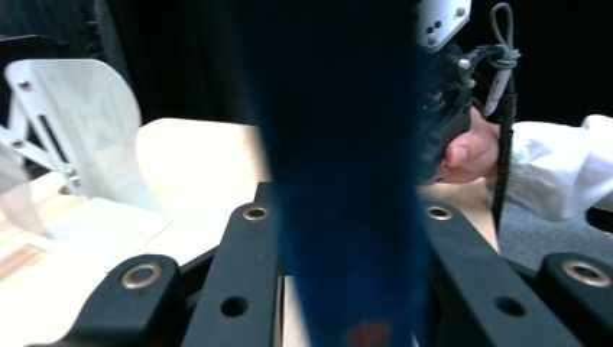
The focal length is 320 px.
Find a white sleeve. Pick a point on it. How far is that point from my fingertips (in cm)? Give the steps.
Where the fingertips would meet: pixel (320, 160), depth ≈ 10.8 cm
White sleeve: pixel (557, 174), depth ≈ 29.2 cm
Forward = object depth - fingertip depth = 29.2 - 10.8 = 18.4 cm
Right of the fingertips ≈ 23.1 cm
Down from the fingertips ≈ 0.5 cm
Distance = √(forward² + right² + down²) = √(18.4² + 23.1² + 0.5²) = 29.5 cm
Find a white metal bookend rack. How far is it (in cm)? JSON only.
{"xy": [78, 138], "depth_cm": 35.1}
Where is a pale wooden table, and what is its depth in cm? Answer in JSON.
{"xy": [195, 166], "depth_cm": 46.1}
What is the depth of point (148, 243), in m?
0.32
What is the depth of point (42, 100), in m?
0.33
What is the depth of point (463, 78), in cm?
22.3
